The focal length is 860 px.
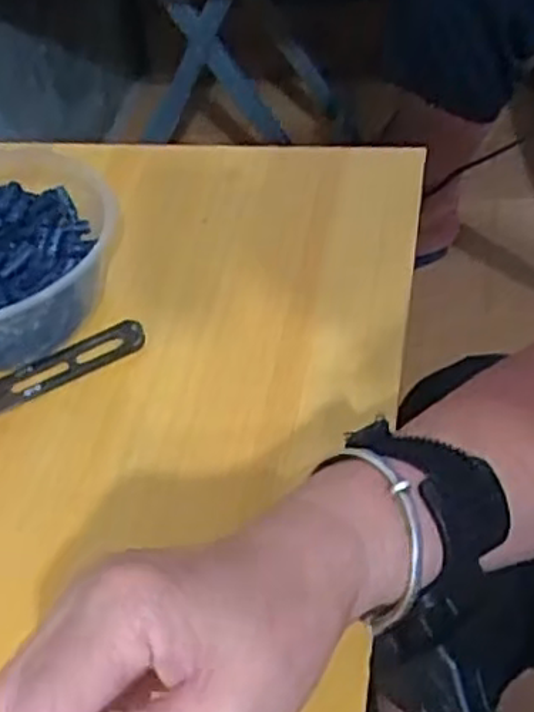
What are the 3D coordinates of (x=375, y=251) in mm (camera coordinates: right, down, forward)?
(57, -56, 472)

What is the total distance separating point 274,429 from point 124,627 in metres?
0.180

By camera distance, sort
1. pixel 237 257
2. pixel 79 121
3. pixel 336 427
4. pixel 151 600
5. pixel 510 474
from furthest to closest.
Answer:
pixel 79 121 > pixel 237 257 > pixel 336 427 > pixel 510 474 > pixel 151 600

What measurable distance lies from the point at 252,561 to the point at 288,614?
0.018 m

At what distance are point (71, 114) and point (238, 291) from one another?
0.682 meters

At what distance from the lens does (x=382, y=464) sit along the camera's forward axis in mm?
295

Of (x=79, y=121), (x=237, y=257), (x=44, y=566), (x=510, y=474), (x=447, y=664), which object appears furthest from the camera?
(x=79, y=121)

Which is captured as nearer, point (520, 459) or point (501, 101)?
point (520, 459)

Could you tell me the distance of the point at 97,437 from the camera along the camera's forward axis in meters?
0.393

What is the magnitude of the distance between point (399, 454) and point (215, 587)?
0.093 metres

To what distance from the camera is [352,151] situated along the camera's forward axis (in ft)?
1.727

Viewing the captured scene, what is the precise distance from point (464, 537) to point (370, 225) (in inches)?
9.10

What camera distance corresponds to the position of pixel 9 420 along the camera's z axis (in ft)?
1.336

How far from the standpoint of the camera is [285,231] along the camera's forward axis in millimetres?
492

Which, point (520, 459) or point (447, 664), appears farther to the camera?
point (520, 459)

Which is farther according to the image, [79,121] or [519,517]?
[79,121]

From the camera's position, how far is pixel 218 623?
0.761 feet

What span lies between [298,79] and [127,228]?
0.681 m

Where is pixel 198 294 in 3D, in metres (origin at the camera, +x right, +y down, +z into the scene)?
(-0.037, -0.033, 0.466)

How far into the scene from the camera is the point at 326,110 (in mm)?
1199

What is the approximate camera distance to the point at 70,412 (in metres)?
0.408

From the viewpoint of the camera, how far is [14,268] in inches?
16.80

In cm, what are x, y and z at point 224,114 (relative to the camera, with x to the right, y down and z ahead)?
(-5.8, -31.8, 115.3)
